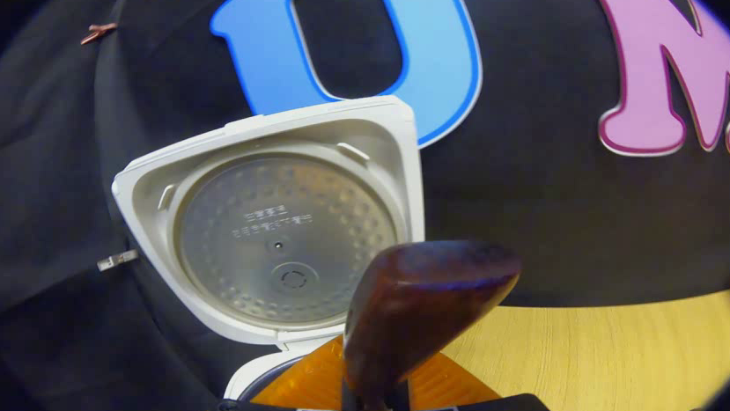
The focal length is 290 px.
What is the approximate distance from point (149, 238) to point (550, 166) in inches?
14.28

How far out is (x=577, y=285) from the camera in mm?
307

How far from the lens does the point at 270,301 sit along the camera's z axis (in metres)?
0.228

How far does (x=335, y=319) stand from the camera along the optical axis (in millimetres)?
246

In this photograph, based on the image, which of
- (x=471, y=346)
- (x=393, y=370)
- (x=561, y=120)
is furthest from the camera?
(x=471, y=346)

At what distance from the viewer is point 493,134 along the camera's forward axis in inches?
9.40

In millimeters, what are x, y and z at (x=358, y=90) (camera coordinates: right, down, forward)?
(-6, -133, 265)

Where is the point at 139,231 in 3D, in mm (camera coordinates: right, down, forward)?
(-173, 21, 165)

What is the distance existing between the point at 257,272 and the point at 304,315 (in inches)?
2.69

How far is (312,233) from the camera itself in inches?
8.03

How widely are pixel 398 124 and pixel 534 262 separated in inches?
11.18

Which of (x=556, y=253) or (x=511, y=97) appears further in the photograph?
(x=556, y=253)

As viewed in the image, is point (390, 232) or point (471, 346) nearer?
point (390, 232)

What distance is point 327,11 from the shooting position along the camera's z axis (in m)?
0.214

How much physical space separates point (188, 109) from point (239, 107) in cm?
8.4

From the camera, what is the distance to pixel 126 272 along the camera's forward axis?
0.470 m

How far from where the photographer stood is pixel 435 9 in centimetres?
18.3

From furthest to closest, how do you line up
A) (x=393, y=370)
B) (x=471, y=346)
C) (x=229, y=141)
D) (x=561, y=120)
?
1. (x=471, y=346)
2. (x=561, y=120)
3. (x=229, y=141)
4. (x=393, y=370)

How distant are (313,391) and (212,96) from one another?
342mm

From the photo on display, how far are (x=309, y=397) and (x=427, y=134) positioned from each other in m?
0.258

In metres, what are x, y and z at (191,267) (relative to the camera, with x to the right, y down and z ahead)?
(-0.145, 0.057, 0.199)

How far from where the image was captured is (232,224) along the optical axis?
19.0cm

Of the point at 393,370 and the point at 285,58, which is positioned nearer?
the point at 393,370
